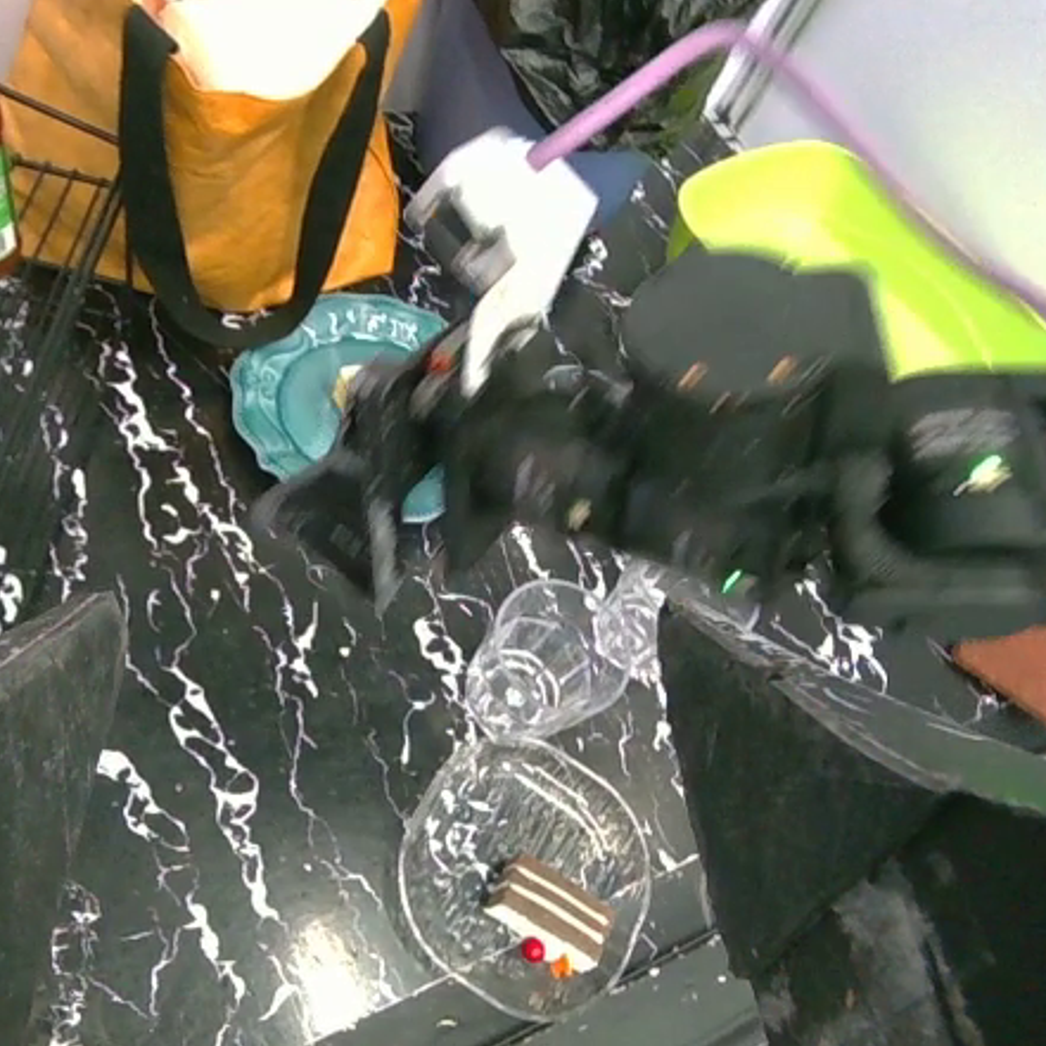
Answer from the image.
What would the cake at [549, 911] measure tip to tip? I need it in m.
About 0.068 m.
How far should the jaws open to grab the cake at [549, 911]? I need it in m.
It measures about 0.047 m.
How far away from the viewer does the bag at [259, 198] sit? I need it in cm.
Looks like 60.3 cm.
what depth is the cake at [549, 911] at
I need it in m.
Close to 0.510 m.
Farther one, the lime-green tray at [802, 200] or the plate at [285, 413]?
I'd go with the lime-green tray.
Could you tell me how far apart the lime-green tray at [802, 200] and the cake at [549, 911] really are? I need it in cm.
That's roughly 74.7 cm.
